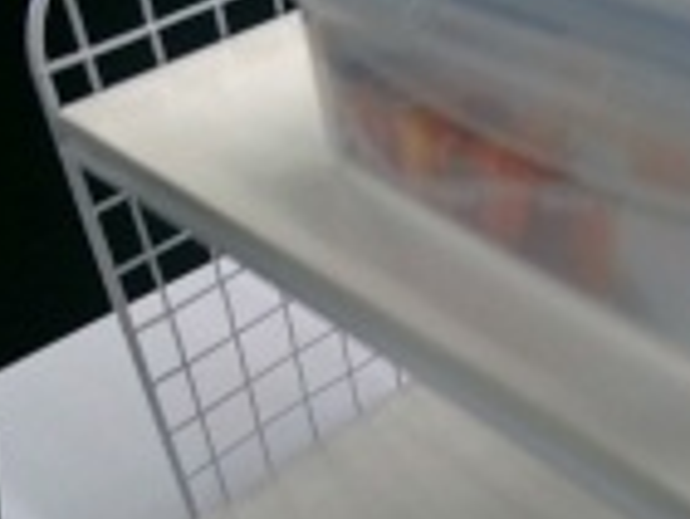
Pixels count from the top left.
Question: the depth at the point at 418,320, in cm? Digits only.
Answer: 22.7

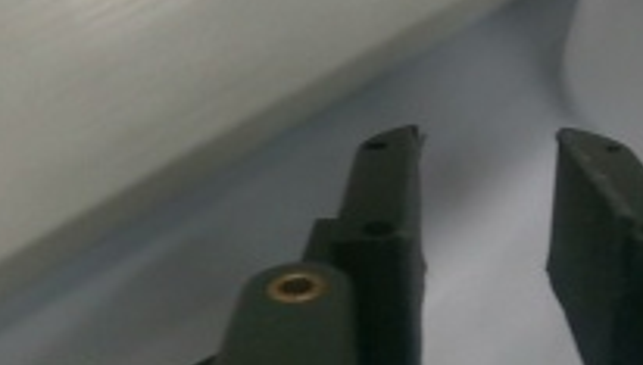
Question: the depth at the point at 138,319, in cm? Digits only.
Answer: 14.4

